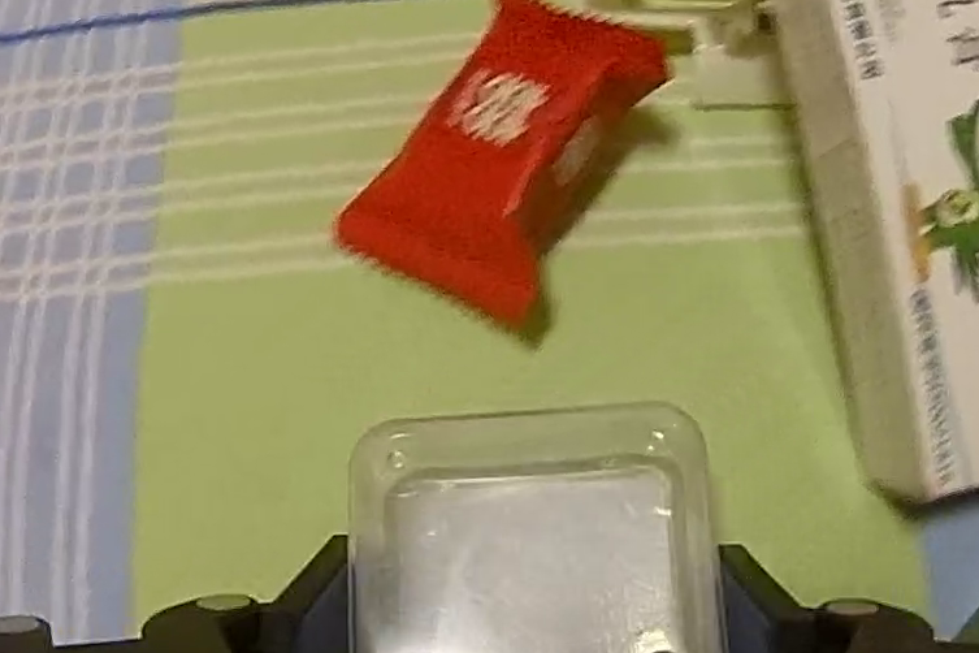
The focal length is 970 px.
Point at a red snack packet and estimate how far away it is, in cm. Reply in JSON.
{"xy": [502, 151], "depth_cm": 17.9}
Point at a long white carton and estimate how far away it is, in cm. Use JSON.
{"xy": [906, 64], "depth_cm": 15.4}
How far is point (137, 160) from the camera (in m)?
0.203
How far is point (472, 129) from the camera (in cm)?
18.3
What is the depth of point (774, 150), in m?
0.207
